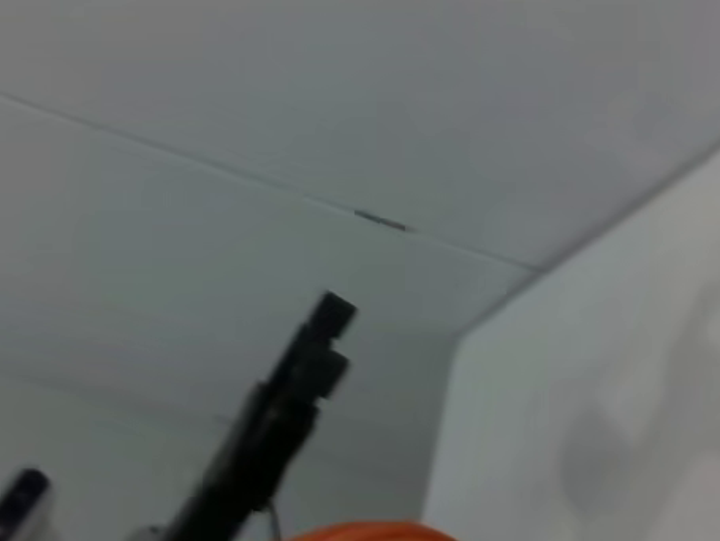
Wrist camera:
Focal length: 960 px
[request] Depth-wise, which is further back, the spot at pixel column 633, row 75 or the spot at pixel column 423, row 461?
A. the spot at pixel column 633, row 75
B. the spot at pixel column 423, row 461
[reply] B. the spot at pixel column 423, row 461
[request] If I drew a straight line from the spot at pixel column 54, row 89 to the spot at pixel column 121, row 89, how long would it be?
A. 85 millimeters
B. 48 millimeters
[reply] B. 48 millimeters
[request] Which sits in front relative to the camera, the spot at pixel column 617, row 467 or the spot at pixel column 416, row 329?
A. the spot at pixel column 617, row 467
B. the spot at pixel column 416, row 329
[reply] A. the spot at pixel column 617, row 467
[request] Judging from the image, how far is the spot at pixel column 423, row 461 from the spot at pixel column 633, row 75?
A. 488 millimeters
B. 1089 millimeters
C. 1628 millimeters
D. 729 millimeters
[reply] D. 729 millimeters
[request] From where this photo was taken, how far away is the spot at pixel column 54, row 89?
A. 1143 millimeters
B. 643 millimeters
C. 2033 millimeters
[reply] B. 643 millimeters
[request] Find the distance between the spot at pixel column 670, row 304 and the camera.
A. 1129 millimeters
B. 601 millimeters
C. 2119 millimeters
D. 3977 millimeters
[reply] B. 601 millimeters
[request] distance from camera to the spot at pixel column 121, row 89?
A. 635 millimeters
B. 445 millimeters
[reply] A. 635 millimeters
